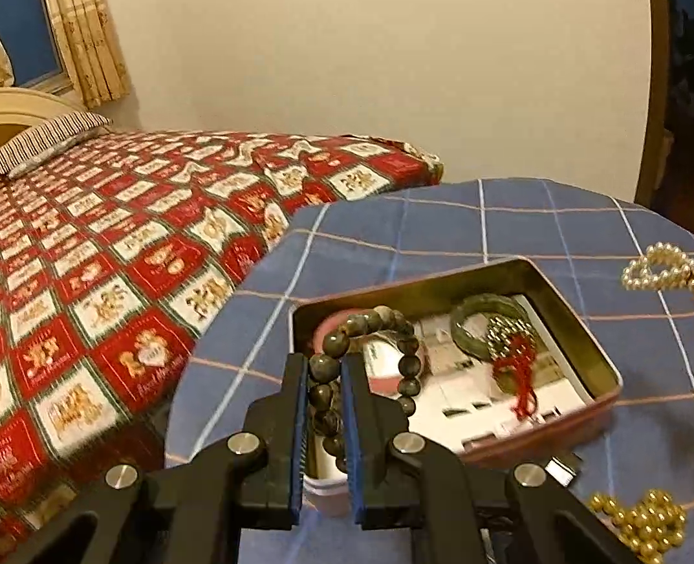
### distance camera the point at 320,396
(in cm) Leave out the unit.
12.3

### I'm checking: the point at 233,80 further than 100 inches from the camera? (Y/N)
N.

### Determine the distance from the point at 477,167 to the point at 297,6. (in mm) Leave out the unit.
1058

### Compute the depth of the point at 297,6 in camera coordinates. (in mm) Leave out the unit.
1452

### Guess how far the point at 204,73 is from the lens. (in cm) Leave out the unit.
202.4

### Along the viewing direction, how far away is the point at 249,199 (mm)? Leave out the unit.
549

